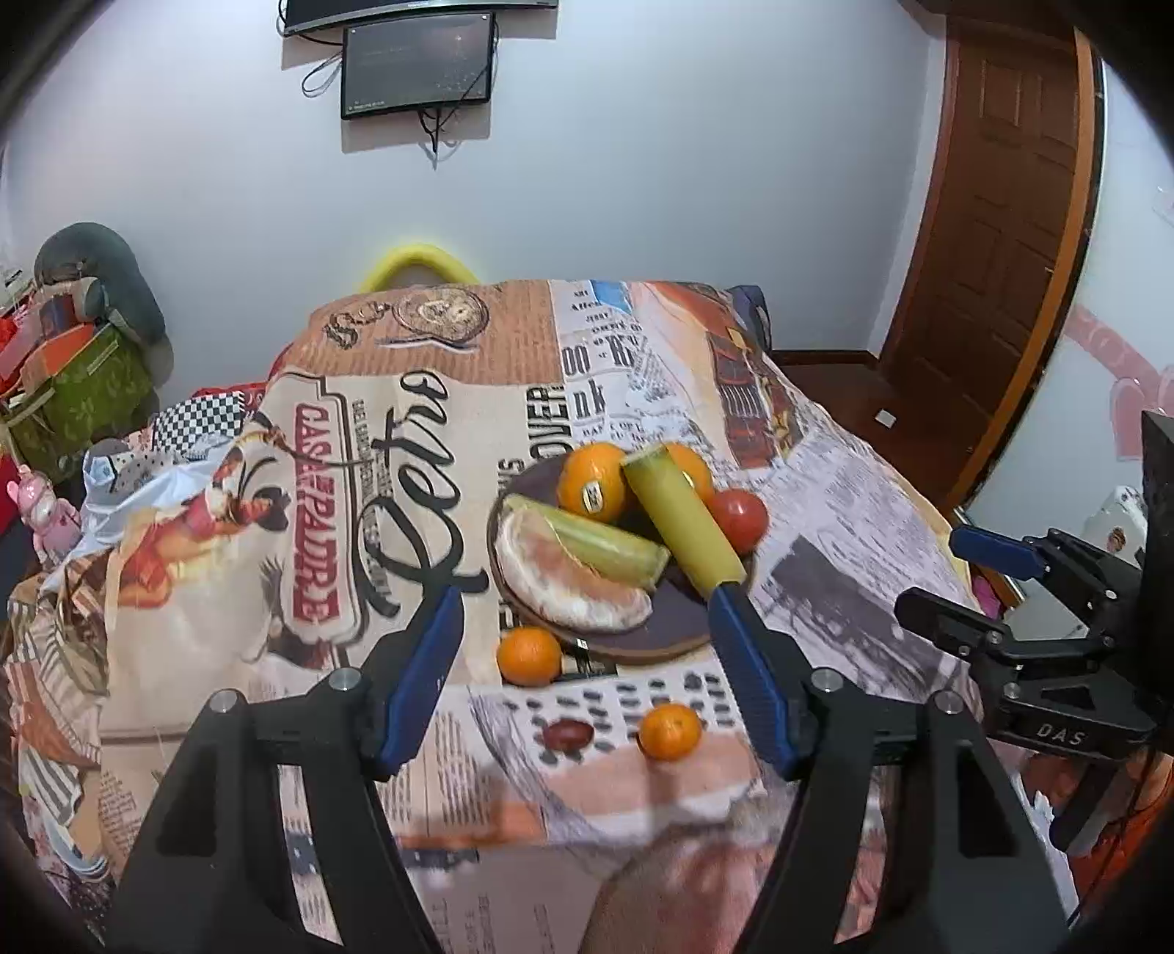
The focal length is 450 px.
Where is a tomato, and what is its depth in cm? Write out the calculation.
Position in the image: (738, 511)
Endpoints: (725, 489), (759, 542)
Size in the image = √((759 - 725)² + (542 - 489)²) = 63 px
Actual size ≈ 4.5 cm
Depth = focal length × actual size / size in the image = 450 × 4.5 / 63 = 32.1 cm
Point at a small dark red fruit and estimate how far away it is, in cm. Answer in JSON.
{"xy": [569, 731], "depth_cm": 21.3}
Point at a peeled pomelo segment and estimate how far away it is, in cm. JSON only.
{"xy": [569, 577], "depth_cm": 26.7}
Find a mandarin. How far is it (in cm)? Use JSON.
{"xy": [670, 729], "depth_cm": 20.4}
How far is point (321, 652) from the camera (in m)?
0.234
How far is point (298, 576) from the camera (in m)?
0.258
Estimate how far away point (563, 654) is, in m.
0.265
